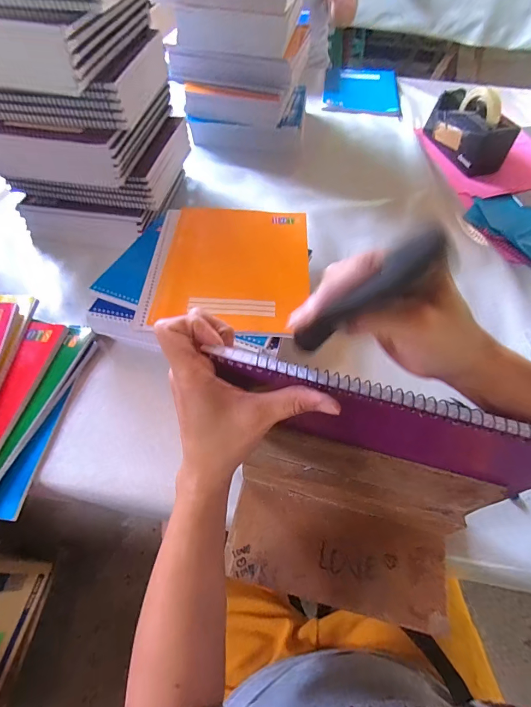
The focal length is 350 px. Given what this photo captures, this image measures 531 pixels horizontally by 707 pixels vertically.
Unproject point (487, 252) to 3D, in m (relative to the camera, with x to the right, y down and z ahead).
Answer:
(0.376, -0.171, 0.596)

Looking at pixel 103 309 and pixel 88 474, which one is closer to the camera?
pixel 88 474

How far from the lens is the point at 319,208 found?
652 millimetres

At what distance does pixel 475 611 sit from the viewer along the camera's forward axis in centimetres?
98.9

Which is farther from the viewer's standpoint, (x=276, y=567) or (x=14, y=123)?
(x=14, y=123)

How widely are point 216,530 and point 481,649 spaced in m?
0.45

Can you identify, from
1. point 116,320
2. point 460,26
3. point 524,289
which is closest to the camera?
point 116,320

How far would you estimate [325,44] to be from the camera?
1.14 meters

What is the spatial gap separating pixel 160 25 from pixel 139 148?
29.0cm

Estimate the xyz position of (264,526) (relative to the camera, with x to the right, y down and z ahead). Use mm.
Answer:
(-1, 171, 347)

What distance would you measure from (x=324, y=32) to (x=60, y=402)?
1.37 meters

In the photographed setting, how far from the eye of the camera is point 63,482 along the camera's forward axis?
0.38 metres

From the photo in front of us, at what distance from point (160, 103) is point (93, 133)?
0.506ft

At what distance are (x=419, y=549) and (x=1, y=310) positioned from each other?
56.5cm

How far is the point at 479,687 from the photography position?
0.41m

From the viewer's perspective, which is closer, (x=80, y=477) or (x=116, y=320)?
(x=80, y=477)

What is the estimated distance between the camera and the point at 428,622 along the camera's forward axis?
308 millimetres

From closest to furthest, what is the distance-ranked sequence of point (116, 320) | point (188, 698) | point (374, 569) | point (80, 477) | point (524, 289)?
point (188, 698), point (374, 569), point (80, 477), point (116, 320), point (524, 289)

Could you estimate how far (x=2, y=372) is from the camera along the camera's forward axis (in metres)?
0.42

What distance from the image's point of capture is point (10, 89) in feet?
1.38

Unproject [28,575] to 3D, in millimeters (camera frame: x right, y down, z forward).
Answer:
(-552, 517, 816)

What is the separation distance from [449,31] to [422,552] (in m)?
2.37

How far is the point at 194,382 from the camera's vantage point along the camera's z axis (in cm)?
21.8
